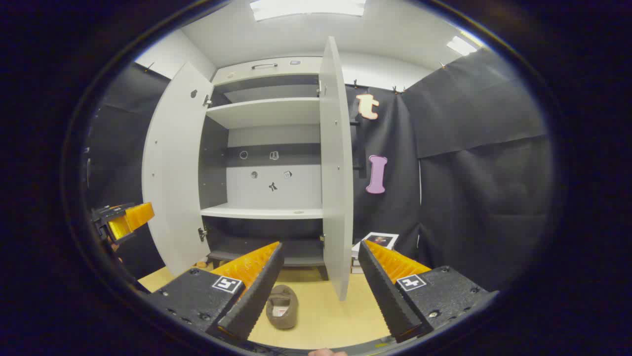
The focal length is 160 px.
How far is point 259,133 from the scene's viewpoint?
2.483 feet

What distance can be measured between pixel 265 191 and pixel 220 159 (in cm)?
30.2

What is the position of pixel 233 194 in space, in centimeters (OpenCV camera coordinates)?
(-44.1, 7.7, 75.5)

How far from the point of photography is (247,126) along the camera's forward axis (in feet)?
2.398

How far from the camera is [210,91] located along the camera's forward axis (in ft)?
1.493

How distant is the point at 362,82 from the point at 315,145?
0.941m

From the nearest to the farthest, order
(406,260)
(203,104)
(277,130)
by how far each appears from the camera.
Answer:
(406,260), (203,104), (277,130)

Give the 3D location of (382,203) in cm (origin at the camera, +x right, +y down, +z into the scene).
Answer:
(48.3, 18.0, 108.1)

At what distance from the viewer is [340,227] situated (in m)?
0.266

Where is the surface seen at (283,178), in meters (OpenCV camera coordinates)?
(-0.165, -0.017, 0.772)

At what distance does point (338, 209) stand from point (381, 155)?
3.093 feet

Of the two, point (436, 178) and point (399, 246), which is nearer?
point (436, 178)

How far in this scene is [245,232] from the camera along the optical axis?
739 mm

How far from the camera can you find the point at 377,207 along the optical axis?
1084 millimetres

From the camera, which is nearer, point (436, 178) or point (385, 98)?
point (436, 178)

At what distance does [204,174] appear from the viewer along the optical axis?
53.0cm

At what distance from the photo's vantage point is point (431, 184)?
920 millimetres

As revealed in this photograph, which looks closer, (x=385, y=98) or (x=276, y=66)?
(x=276, y=66)

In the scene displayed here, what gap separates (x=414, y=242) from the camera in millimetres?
1053

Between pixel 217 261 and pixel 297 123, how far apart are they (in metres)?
0.824

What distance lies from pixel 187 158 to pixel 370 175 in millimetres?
1065

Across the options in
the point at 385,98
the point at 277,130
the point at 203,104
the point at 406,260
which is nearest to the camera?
the point at 406,260

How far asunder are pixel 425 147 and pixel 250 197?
1209mm
